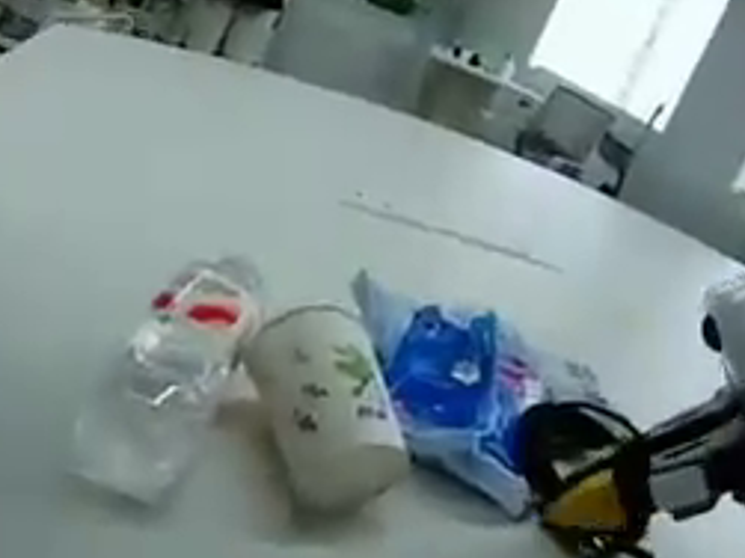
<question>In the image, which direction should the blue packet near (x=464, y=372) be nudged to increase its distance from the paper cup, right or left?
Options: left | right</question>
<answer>right</answer>
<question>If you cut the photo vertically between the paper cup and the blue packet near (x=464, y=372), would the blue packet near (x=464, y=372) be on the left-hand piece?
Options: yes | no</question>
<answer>no</answer>
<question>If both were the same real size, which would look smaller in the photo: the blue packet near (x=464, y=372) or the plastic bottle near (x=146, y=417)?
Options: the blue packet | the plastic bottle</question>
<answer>the blue packet</answer>
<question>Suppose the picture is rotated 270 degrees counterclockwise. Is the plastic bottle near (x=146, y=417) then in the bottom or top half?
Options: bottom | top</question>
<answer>top</answer>
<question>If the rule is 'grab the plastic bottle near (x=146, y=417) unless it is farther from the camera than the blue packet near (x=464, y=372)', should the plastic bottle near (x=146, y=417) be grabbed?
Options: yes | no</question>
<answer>yes</answer>
